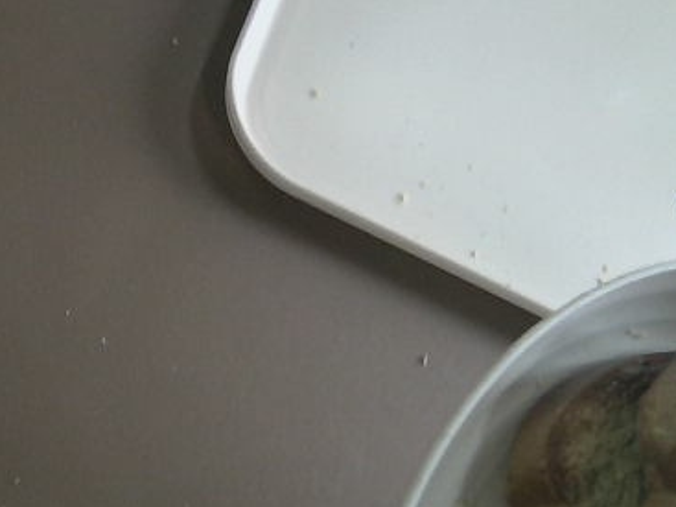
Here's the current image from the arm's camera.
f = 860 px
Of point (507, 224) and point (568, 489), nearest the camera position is point (568, 489).
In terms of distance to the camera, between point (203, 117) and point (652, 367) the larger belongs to point (203, 117).
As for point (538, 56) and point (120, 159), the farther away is point (538, 56).
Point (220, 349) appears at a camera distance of 0.264 m.
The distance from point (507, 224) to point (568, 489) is 0.166 m.
